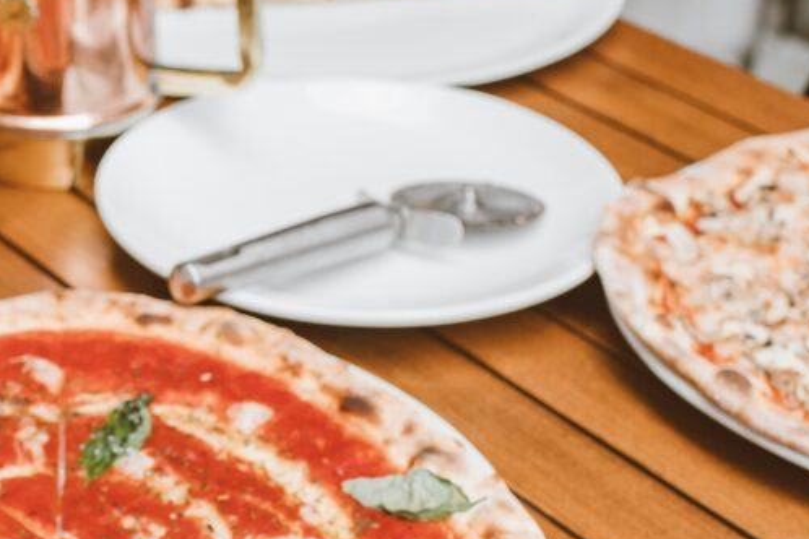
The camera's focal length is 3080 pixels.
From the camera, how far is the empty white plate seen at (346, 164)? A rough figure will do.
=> around 1287mm
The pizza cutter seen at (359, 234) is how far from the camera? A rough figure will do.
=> around 1202mm
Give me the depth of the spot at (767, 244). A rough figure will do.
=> around 1194mm
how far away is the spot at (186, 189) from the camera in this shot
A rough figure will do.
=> around 1265mm
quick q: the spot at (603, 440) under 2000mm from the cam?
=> yep
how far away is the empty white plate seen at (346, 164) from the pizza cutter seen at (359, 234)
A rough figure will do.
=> around 90mm
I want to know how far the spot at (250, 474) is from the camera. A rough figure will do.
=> around 1078mm
